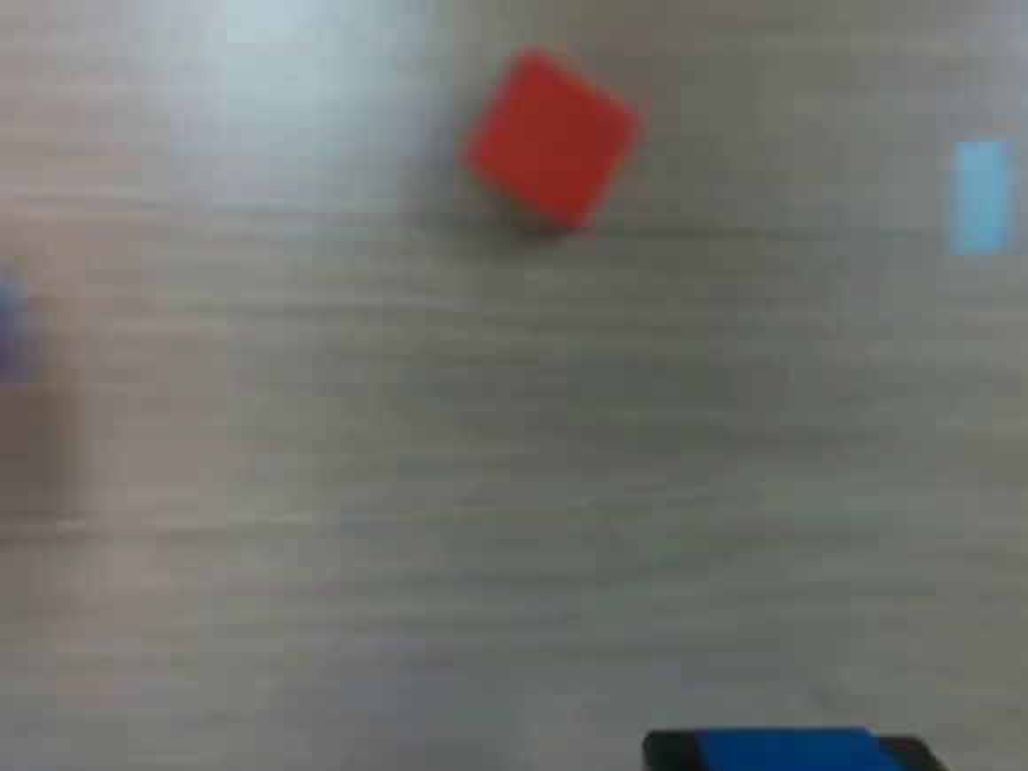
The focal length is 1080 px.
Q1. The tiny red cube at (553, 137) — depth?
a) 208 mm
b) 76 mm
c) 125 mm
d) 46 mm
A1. a

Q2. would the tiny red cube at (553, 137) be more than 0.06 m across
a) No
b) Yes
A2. a

